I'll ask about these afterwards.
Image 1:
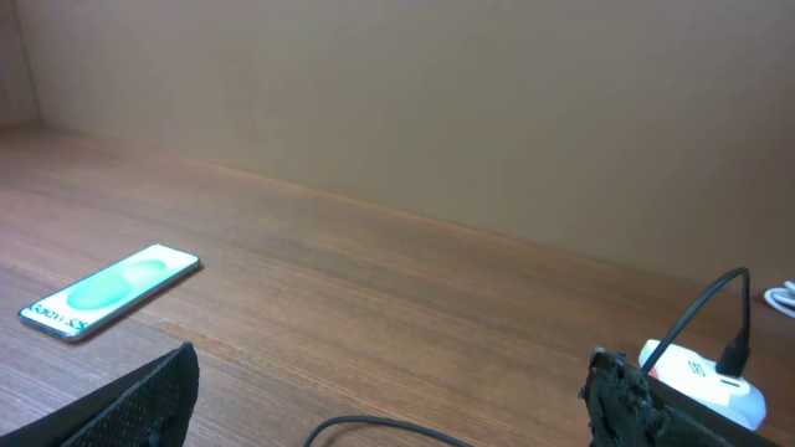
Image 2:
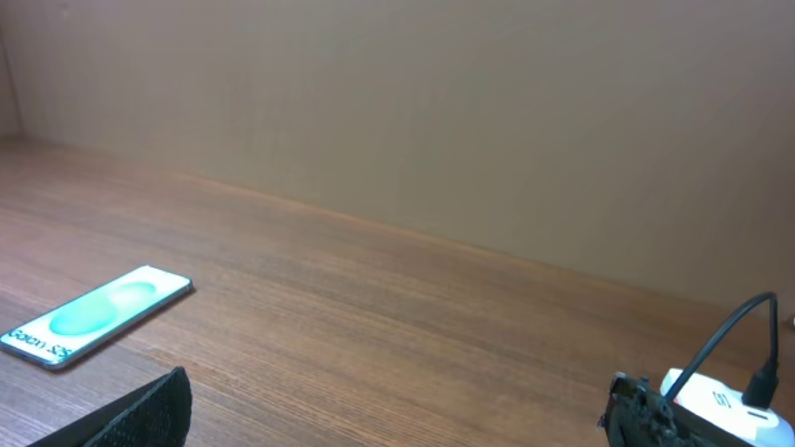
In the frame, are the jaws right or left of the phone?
right
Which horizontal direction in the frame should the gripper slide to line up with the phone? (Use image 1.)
left
